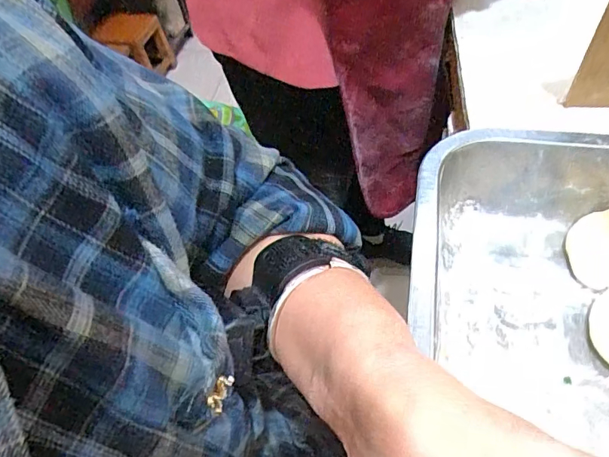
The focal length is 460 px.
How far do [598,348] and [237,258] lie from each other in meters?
0.225

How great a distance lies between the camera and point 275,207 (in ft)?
0.882

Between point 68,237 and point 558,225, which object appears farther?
point 558,225

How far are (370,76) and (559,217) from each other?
0.375 m

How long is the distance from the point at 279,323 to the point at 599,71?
0.365 m

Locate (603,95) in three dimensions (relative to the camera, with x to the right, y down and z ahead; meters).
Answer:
(0.277, -0.123, 0.407)

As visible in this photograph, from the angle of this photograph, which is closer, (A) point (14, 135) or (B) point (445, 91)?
(A) point (14, 135)

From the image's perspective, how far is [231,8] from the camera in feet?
2.014

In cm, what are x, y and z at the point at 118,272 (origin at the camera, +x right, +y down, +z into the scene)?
(-6.8, 1.6, 17.7)

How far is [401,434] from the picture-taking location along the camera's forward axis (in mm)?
139

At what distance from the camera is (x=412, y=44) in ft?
1.911

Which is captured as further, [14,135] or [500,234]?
[500,234]

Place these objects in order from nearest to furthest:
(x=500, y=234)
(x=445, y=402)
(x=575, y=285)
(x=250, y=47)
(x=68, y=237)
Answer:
1. (x=445, y=402)
2. (x=68, y=237)
3. (x=575, y=285)
4. (x=500, y=234)
5. (x=250, y=47)

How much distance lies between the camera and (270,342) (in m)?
0.231

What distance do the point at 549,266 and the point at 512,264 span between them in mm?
25

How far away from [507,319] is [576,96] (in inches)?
10.07

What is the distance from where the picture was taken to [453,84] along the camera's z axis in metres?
0.638

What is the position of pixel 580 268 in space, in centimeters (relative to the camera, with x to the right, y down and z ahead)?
(19.0, 2.7, 30.4)

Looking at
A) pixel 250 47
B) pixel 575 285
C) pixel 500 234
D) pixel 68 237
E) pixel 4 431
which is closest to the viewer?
pixel 4 431

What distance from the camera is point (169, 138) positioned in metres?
0.231

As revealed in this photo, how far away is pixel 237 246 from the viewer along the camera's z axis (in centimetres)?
26.2

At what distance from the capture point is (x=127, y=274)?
17.9cm
